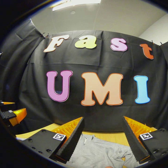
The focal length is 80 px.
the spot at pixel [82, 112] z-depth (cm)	65.3
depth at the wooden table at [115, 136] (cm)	47.0
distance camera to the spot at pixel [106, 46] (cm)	75.6
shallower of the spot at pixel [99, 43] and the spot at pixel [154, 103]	spot at pixel [154, 103]
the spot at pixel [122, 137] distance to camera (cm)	42.6
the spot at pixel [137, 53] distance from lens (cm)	66.3
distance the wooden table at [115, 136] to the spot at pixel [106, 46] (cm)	109.0
